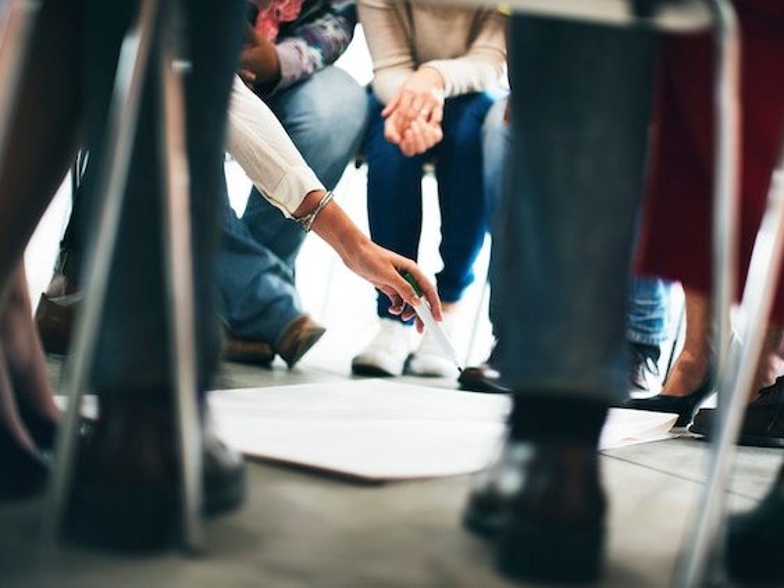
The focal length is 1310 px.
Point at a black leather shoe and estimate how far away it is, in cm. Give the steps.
Location: (142, 477)
Opposite edges: (70, 502), (234, 451)
Size in pixels = sqrt((234 - 70)^2 + (502 - 451)^2) = 172 px
True size ≈ 13.2 cm
Depth = focal length * true size / size in pixels = 1310 * 13.2 / 172 = 100.5 cm
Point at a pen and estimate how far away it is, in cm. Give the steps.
Location: (433, 324)
Opposite edges: (405, 274), (460, 371)
Size in pixels = sqrt((460 - 405)^2 + (371 - 274)^2) = 112 px
True size ≈ 14.9 cm
Depth = focal length * true size / size in pixels = 1310 * 14.9 / 112 = 174.3 cm
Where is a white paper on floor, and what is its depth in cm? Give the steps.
Location: (388, 426)
Opposite edges: (217, 421), (667, 434)
Size in pixels = sqrt((667 - 217)^2 + (434 - 421)^2) = 450 px
True size ≈ 53.2 cm
Depth = focal length * true size / size in pixels = 1310 * 53.2 / 450 = 154.9 cm
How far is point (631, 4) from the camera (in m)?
0.889
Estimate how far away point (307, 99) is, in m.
2.306
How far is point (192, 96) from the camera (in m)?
1.033
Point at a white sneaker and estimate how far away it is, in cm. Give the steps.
Location: (434, 353)
Opposite edges: (424, 376), (453, 310)
Size in pixels = sqrt((453 - 424)^2 + (376 - 310)^2) = 72 px
True size ≈ 12.7 cm
Depth = focal length * true size / size in pixels = 1310 * 12.7 / 72 = 231.1 cm
